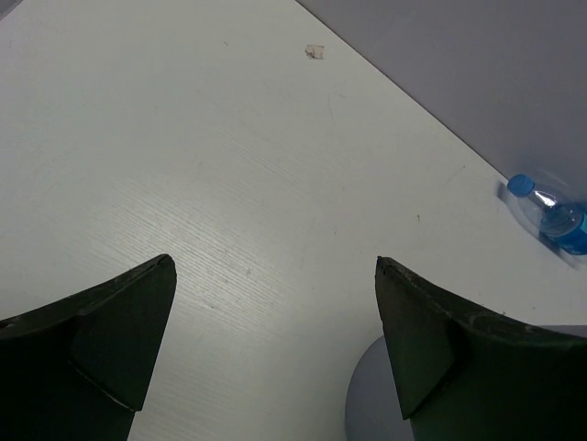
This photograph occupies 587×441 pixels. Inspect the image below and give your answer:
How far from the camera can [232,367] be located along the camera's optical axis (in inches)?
14.04

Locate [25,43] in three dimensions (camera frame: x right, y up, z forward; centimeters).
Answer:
(-24.5, 16.9, 33.4)

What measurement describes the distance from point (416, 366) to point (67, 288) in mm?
311

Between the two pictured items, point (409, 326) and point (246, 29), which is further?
point (246, 29)

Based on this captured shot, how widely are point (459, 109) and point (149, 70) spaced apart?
42.5 centimetres

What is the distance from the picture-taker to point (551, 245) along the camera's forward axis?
2.029ft

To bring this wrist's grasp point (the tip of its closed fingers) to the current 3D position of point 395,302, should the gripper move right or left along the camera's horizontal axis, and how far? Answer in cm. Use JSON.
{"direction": "right", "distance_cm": 4.2}

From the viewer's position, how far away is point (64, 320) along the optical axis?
3.12 inches

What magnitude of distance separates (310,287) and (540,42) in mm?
382

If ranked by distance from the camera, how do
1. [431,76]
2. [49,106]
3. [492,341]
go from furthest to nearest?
[431,76] → [49,106] → [492,341]

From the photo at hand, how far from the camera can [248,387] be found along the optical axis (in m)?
0.359

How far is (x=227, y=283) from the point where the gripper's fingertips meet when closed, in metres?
0.233

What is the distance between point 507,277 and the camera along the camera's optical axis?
0.554 meters

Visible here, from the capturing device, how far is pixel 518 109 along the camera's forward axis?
0.486 metres

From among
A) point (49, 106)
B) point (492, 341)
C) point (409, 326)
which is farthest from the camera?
point (49, 106)

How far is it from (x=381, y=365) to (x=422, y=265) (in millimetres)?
163

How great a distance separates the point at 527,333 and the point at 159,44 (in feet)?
1.405

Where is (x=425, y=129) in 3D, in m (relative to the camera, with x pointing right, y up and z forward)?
(0.208, 0.142, 0.539)

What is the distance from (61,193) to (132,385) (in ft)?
0.907

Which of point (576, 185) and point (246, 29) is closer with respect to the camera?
point (246, 29)

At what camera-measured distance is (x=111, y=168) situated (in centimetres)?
34.6

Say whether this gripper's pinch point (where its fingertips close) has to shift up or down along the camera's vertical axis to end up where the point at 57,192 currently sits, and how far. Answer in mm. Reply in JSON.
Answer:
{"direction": "up", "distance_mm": 45}

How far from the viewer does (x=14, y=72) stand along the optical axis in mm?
326

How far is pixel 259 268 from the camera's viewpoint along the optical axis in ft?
1.275

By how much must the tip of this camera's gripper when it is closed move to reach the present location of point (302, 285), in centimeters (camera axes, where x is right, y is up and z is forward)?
(2.3, -5.2, 25.7)

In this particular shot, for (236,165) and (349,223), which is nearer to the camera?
(236,165)

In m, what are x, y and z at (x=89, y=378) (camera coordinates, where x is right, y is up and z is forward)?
(-0.048, -0.037, 0.086)
